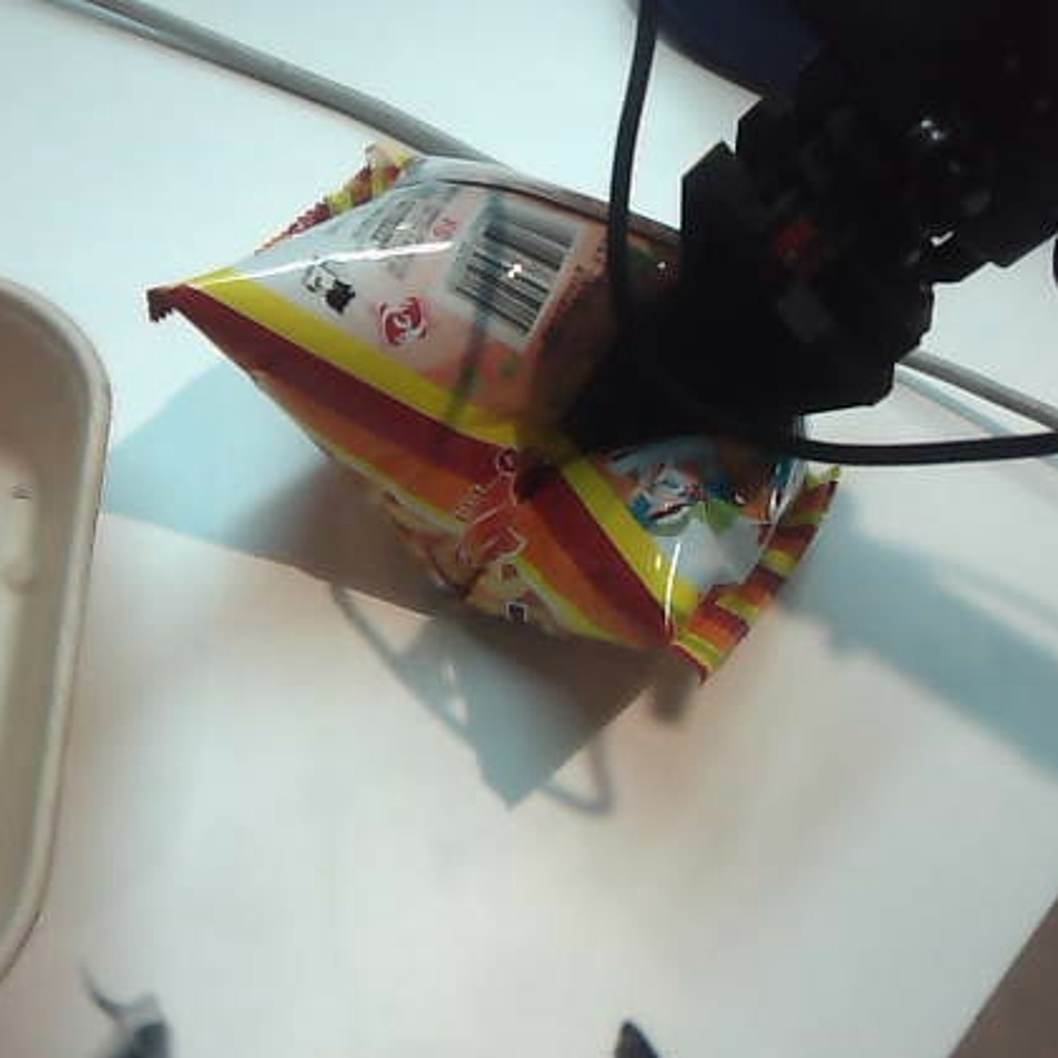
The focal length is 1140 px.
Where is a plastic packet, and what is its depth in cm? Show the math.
Position in the image: (421, 321)
Edges: (318, 208), (757, 616)
Size in pixels = sqrt((757 - 318)^2 + (616 - 208)^2) = 599 px
True size ≈ 14.8 cm
Distance = focal length * true size / size in pixels = 1140 * 14.8 / 599 = 28.2 cm
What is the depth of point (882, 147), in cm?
22.4
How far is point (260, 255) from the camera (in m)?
0.26
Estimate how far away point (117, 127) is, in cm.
37.7
